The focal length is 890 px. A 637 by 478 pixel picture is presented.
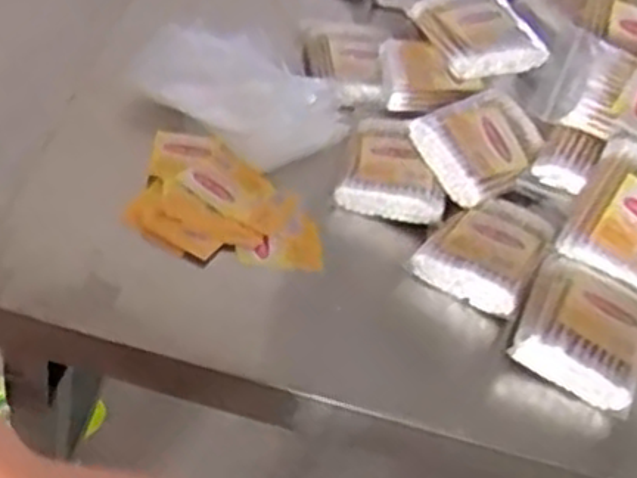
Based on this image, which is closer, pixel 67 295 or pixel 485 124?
pixel 67 295

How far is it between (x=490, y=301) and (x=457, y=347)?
1.08 inches

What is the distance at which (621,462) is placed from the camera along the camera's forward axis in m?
0.448

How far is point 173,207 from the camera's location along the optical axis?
19.23 inches

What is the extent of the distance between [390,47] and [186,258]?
0.698 ft

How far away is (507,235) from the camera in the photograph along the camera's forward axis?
1.716 feet

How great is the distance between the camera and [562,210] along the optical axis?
1.800ft

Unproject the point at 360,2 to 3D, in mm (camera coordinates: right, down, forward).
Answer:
(23, -170, 709)

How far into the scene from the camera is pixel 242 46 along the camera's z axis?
60.5 cm

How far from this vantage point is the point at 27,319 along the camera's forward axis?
16.64 inches

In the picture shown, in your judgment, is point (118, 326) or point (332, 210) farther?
point (332, 210)

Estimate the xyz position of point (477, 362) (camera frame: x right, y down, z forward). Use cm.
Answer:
(7.4, 6.3, 48.1)

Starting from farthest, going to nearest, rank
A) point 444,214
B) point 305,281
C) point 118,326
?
point 444,214 > point 305,281 > point 118,326

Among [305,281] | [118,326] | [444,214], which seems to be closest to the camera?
[118,326]

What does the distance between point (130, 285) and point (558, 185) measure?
0.242m

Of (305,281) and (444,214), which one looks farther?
(444,214)

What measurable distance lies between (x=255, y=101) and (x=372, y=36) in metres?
0.123

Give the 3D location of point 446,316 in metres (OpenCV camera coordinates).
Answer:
(0.062, 0.042, 0.501)

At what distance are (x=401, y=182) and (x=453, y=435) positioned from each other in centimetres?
15.5

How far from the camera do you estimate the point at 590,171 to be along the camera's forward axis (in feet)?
1.773

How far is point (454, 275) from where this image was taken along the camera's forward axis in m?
0.491

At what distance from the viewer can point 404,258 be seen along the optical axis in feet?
1.746

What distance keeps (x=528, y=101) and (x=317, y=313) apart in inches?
7.86
